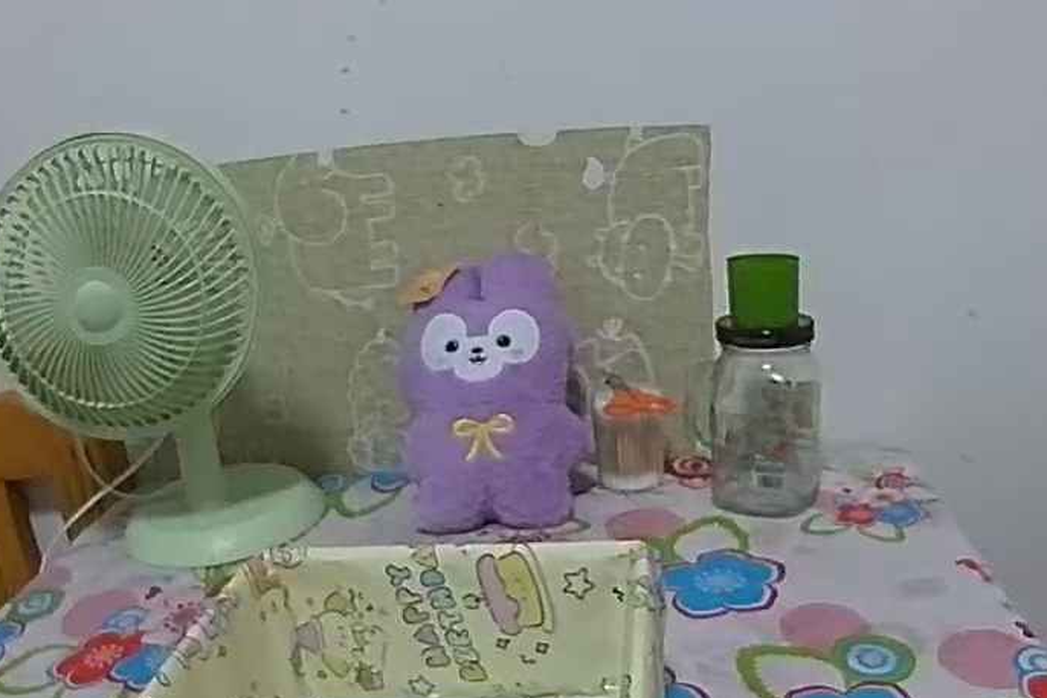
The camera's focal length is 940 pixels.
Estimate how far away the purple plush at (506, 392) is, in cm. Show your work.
True size ≈ 12.6 cm
Edges: (405, 399), (570, 388)
Apparent size = √((570 - 405)² + (399 - 388)²) = 165 px
Distance from the camera = focal length × true size / apparent size = 940 × 12.6 / 165 = 71.8 cm
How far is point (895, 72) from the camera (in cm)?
72.4
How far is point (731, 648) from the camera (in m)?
0.524
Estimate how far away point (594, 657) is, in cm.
44.3
